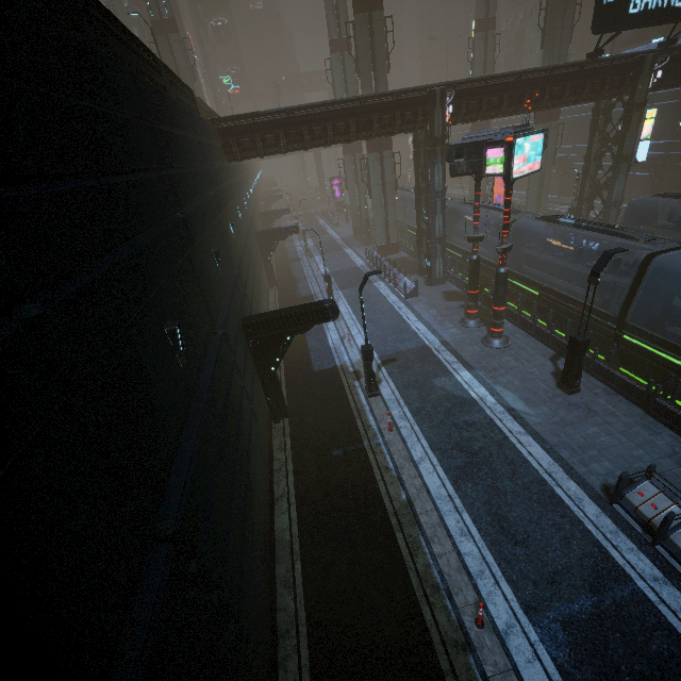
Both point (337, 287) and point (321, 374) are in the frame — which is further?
point (337, 287)

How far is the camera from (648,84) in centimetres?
2159

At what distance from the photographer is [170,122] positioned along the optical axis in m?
9.06

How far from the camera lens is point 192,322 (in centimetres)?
766

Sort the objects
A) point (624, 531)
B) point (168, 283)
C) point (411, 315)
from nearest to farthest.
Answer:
1. point (168, 283)
2. point (624, 531)
3. point (411, 315)

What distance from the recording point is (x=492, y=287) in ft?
71.3

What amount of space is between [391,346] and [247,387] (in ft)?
32.4

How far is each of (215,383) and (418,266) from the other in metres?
22.6

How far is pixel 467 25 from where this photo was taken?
243ft

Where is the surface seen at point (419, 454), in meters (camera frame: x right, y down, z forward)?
(2.84, 4.10, 12.21)

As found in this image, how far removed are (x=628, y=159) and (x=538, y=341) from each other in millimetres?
17221

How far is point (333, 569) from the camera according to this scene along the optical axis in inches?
366

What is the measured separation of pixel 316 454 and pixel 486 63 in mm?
45027

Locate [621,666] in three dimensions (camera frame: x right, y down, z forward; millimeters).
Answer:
(5708, 6615, 6906)

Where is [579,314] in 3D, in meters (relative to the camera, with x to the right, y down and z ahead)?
(11.35, -1.24, 16.17)

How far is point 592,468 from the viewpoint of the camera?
35.3ft

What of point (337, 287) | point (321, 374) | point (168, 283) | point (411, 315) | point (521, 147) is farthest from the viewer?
point (337, 287)

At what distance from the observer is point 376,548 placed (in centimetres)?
962

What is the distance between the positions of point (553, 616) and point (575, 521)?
2685 millimetres

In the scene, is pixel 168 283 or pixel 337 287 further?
pixel 337 287

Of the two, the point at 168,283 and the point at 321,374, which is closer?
the point at 168,283

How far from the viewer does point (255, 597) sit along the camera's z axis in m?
7.76

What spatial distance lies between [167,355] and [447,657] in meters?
8.65
